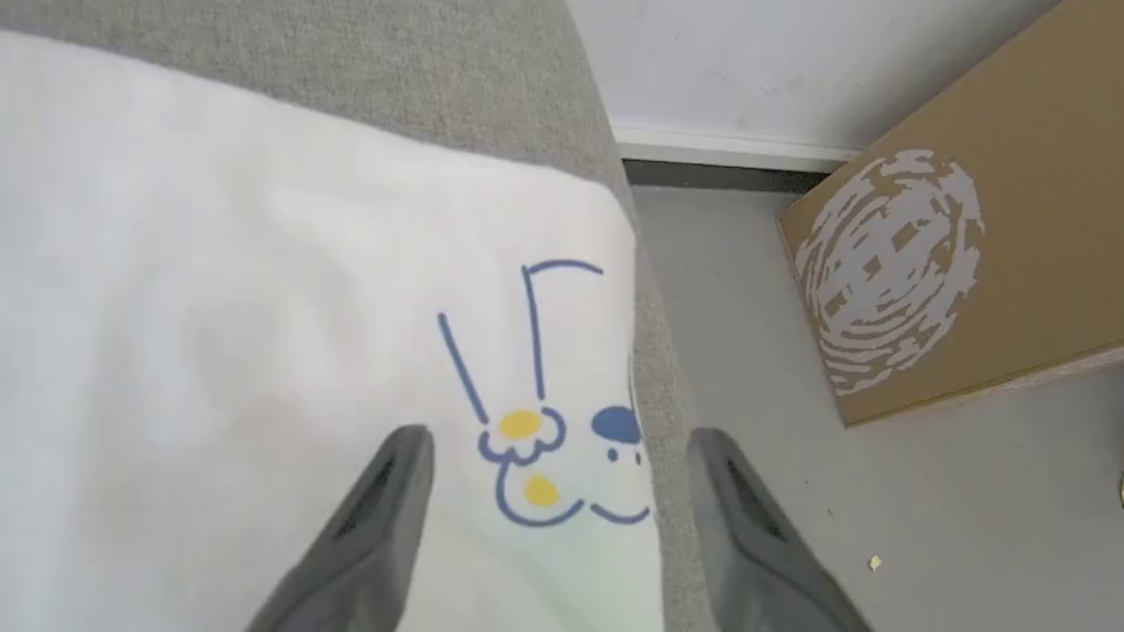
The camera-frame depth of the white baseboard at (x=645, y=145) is 24.5 in.
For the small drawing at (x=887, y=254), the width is 6.7 in.
